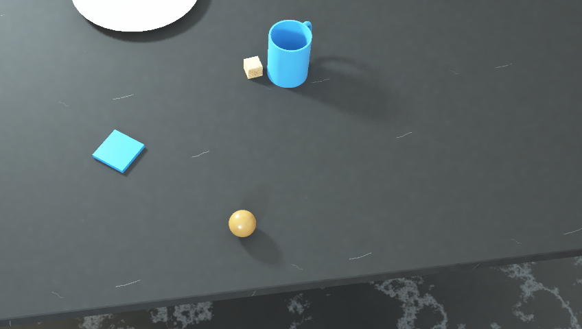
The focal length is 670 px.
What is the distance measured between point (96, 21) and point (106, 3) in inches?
2.66

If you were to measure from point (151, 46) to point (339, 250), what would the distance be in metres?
0.540

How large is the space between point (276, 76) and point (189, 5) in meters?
0.248

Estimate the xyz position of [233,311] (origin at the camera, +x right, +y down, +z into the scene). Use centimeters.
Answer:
(-15.8, 40.5, 185.3)

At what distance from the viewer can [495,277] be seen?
1.954m

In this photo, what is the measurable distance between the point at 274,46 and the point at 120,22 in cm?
33.0

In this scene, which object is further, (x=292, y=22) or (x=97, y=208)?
(x=292, y=22)

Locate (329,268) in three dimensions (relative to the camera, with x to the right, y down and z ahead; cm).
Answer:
(6.1, 16.2, 105.3)

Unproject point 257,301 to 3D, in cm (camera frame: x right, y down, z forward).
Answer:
(-9.4, 38.2, 187.2)

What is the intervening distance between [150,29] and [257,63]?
0.219m

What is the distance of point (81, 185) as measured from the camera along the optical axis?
110.8 centimetres

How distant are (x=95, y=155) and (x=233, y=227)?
27.7 cm

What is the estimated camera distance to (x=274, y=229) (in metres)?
1.084

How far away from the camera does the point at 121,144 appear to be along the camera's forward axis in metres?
1.146

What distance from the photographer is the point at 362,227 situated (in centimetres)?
109.5

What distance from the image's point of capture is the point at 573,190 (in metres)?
1.158

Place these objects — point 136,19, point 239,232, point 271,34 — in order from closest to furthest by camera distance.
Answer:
point 239,232 < point 271,34 < point 136,19

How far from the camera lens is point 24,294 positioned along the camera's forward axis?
1002 mm

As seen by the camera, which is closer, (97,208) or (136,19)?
(97,208)

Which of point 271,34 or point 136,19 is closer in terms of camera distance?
point 271,34

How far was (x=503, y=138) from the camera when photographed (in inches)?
47.62

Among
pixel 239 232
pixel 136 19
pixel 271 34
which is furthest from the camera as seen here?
pixel 136 19

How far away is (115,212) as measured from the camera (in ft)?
3.559
